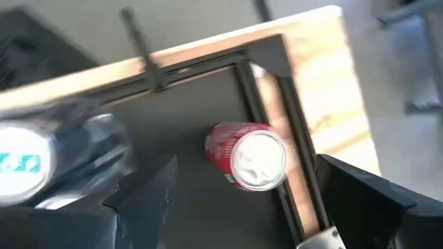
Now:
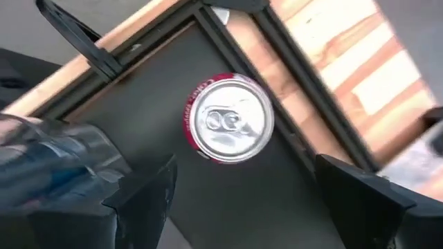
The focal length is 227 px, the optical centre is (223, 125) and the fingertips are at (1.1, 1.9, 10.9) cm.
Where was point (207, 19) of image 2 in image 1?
[244, 68]
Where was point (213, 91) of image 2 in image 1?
[254, 135]
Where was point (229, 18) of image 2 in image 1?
[260, 74]
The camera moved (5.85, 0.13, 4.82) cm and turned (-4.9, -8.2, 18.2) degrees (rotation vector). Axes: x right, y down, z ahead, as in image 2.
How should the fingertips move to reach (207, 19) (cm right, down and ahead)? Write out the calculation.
Match in image 1: (244, 68)
Lens distortion: small
Without the rotation = (244, 68) rotated by (4.9, 8.2, -18.2) degrees = (255, 37)
Shift in x = 255 - 207 = 48 px
Pixels from centre = 255 - 223 = 32 px
Depth = (focal length * move right - pixels from centre * move ahead) / shift = (227 * 5.85 - 32 * 4.82) / 48 = (1327.95 - 154.24) / 48 = 1173.71 / 48 = 24.5 cm
Right of the camera ≈ -1.8 cm
Down from the camera ≈ -11.7 cm
From the fingertips = (right, down, depth) - fingertips = (-1.8, -11.7, 24.5) - (1.1, 1.9, 10.9) = (-2.9, -13.6, 13.6) cm
Between the fingers? no
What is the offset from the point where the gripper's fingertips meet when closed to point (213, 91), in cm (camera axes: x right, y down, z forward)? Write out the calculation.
Match in image 1: (254, 135)
Lens distortion: small
Without the rotation = (254, 135) rotated by (4.9, 8.2, -18.2) degrees = (286, 100)
Shift in x = 286 - 213 = 73 px
Pixels from centre = 286 - 223 = 63 px
Depth = (focal length * move right - pixels from centre * move ahead) / shift = (227 * 5.85 - 63 * 4.82) / 73 = (1327.95 - 303.66) / 73 = 1024.29 / 73 = 14.0 cm
Right of the camera = (x - centre x) * depth / focal length = (213 - 223) * 14.0 / 227 = -0.6 cm
Down from the camera = (y - centre y) * depth / focal length = (91 - 125) * 14.0 / 227 = -2.1 cm
From the fingertips = (right, down, depth) - fingertips = (-0.6, -2.1, 14.0) - (1.1, 1.9, 10.9) = (-1.7, -4.0, 3.1) cm
Between the fingers? no
